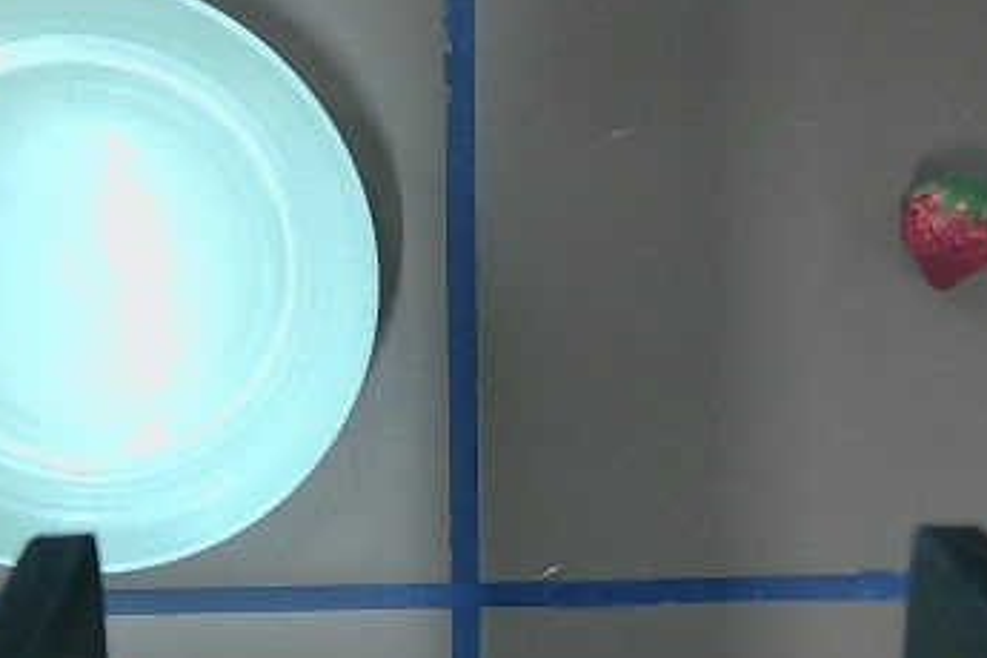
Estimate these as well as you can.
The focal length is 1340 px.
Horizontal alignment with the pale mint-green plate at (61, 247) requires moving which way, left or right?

left

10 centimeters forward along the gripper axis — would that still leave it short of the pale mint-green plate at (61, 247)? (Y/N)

Y

